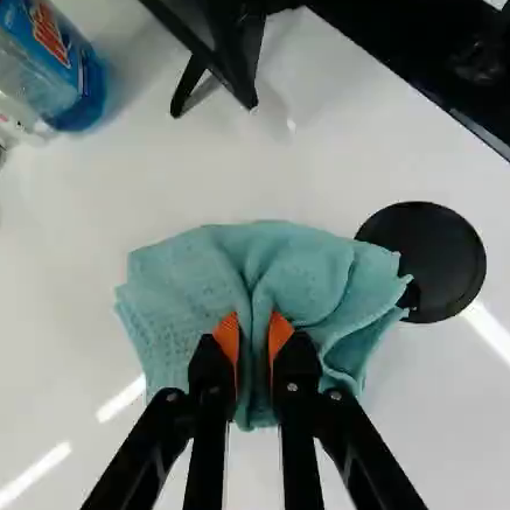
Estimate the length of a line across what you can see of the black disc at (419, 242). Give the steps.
Real span: about 8.7 cm
Edge pixels: (397, 203), (460, 311)
Apparent span = sqrt((460 - 397)^2 + (311 - 203)^2) = 125 px
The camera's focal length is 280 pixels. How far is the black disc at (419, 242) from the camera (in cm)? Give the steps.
Distance from the camera = focal length * real span / apparent span = 280 * 8.7 / 125 = 19.5 cm
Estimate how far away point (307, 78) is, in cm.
23.7
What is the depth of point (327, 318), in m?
0.157
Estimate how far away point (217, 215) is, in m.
0.239
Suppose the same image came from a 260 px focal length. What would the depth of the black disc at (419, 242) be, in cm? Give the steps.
Distance from the camera = focal length * real span / apparent span = 260 * 8.7 / 125 = 18.1 cm
